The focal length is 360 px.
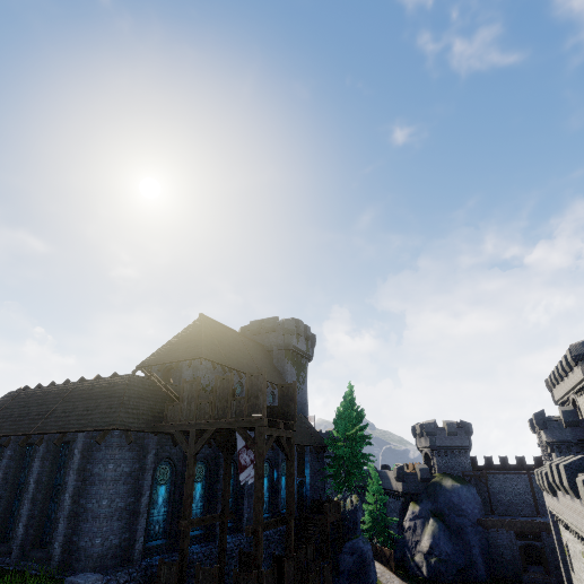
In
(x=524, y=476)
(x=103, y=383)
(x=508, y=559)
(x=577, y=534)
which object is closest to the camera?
(x=103, y=383)

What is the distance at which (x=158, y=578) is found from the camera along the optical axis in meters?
15.2

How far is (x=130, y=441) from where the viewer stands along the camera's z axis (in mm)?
16975

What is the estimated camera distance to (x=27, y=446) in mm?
19769

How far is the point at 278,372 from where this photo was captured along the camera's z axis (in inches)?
1608

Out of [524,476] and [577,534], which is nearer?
[577,534]

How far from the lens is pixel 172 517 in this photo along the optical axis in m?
18.8

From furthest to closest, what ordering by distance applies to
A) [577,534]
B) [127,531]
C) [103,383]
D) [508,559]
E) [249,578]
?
[508,559] → [577,534] → [103,383] → [127,531] → [249,578]

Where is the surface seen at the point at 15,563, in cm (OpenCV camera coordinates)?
(-1278, 1260, 1605)

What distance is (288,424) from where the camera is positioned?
18.5 metres

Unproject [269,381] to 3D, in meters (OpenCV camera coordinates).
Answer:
(-2.28, 9.21, 36.01)

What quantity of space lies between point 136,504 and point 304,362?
29.8 metres

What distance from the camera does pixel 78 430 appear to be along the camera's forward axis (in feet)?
57.6

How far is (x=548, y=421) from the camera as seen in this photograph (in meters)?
41.1

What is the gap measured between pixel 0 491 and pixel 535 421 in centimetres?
5023

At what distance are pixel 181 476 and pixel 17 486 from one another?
27.9 feet

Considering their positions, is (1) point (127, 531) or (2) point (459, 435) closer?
(1) point (127, 531)

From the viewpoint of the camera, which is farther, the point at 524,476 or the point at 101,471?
the point at 524,476

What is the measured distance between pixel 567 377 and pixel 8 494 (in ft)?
180

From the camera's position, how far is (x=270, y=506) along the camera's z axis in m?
27.4

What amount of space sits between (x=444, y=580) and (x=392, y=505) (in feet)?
51.7

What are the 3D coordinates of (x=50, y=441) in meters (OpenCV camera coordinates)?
(-12.80, 8.00, 18.77)

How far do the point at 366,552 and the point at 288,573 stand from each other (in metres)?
19.3
